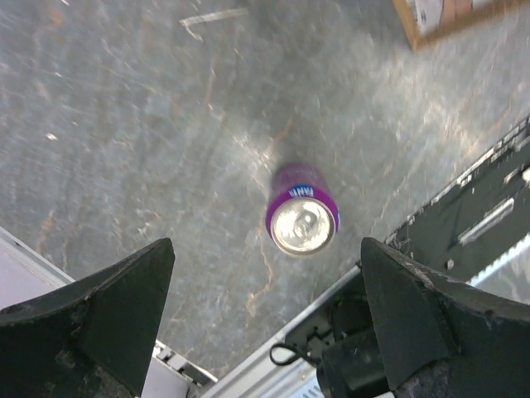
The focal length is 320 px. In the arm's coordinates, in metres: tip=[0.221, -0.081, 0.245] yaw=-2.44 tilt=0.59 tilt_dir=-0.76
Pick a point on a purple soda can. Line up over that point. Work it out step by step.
Purple soda can: pixel (302, 219)
Where the gripper would land: (282, 157)
Offset right in the image: about 0.021 m
Offset up in the image: about -0.032 m
Image right, in the arm's axes = (cos(yaw), sin(yaw)) = (cos(-2.44), sin(-2.44)) = (-0.764, -0.645)
Image up, in the arm's axes = (-sin(yaw), cos(yaw)) = (0.645, -0.764)
Move = offset right * image right + offset up * image up = 0.021 * (-0.764, -0.645) + (-0.032) * (0.645, -0.764) = (-0.037, 0.011) m
Goal = tip + move = (0.221, -0.081) + (-0.037, 0.011) = (0.184, -0.070) m
Distance to move = sqrt((-0.037)^2 + 0.011^2) = 0.039 m
Lined up before moving (within 0.02 m)? 0.039 >= 0.02, so no
